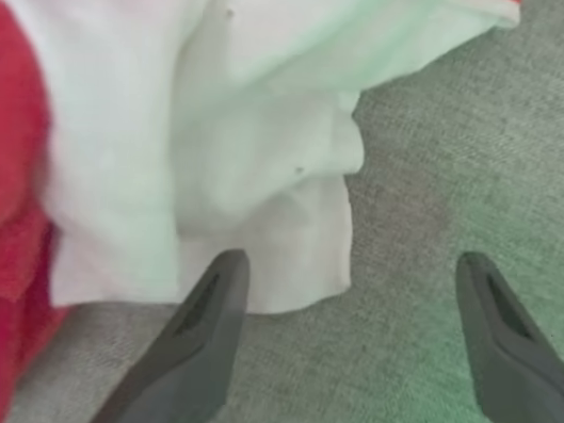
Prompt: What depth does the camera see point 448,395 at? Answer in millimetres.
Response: 112 millimetres.

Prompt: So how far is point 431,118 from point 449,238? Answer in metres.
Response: 0.029 metres.

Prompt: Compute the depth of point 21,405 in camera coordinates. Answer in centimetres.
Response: 12.3 centimetres.

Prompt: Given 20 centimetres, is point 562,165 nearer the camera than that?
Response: Yep.

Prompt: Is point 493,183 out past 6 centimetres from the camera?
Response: Yep.

